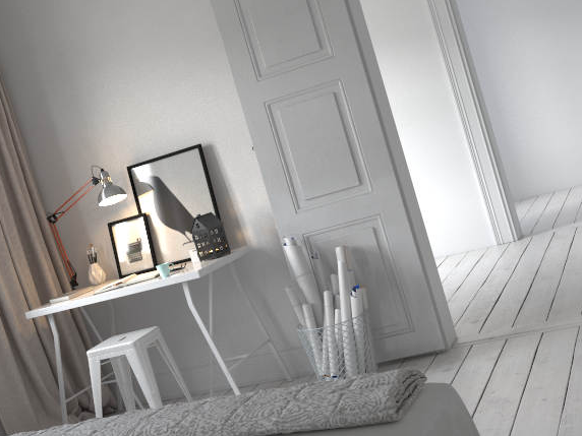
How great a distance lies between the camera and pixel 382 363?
15.8 ft

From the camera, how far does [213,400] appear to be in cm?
246

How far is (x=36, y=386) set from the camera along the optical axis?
16.1 feet

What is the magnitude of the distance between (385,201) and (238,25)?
118 centimetres

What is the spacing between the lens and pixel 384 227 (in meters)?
4.65

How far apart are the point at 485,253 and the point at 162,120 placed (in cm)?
330

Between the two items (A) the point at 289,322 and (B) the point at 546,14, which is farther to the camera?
(B) the point at 546,14

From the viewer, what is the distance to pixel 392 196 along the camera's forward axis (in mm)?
4619

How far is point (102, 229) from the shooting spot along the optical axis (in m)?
5.32

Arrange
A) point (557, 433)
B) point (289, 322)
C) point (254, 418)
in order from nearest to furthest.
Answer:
point (254, 418)
point (557, 433)
point (289, 322)

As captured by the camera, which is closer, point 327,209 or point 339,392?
point 339,392

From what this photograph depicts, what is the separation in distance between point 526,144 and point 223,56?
598 centimetres

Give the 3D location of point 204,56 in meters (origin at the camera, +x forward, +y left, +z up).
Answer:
(4.91, 0.48, 0.89)

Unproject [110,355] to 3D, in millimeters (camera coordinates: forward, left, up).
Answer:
(4441, 897, -682)

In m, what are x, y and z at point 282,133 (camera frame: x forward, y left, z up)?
(4.69, 0.05, 0.44)

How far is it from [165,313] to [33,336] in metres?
0.77

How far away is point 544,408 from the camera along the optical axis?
3501mm

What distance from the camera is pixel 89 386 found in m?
5.07

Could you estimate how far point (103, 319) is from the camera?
5421 millimetres

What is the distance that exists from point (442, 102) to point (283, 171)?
10.5 feet

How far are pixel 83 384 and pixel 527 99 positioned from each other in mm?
6506

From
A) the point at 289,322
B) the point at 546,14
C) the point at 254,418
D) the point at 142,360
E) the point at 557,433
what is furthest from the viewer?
the point at 546,14

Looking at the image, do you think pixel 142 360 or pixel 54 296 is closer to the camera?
pixel 142 360
